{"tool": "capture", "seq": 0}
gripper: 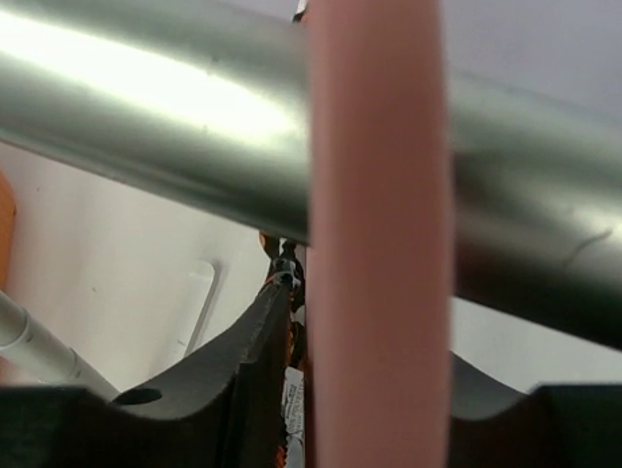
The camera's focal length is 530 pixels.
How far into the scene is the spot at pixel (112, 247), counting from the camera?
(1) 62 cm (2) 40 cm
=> 1
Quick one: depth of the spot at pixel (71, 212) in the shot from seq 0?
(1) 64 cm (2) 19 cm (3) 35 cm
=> 1
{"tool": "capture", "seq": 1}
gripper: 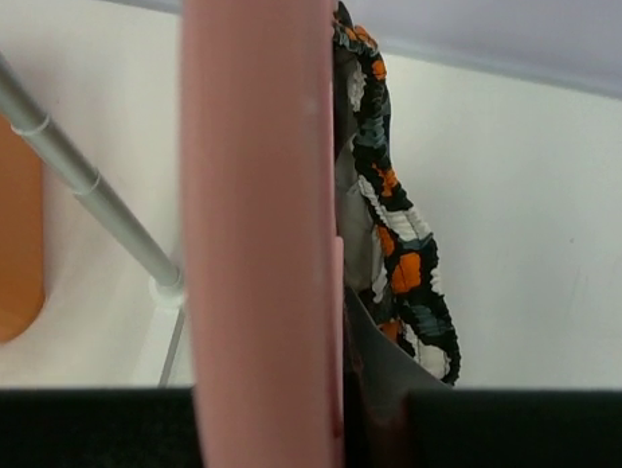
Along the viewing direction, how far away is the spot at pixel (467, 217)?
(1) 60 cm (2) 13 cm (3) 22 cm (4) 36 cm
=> 1
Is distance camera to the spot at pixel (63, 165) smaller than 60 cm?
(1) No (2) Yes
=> 2
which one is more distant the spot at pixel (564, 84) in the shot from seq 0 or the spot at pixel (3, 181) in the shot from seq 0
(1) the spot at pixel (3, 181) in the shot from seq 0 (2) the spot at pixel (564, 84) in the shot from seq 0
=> 1
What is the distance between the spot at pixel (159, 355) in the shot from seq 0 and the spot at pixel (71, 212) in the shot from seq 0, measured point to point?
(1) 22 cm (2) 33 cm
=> 1
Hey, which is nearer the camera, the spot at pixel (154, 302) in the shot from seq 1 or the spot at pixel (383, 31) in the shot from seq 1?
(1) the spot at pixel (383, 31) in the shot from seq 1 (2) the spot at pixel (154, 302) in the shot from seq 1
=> 2
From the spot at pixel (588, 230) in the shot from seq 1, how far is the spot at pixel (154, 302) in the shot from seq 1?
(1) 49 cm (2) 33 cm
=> 1
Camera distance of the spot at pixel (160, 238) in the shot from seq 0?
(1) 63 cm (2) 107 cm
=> 1
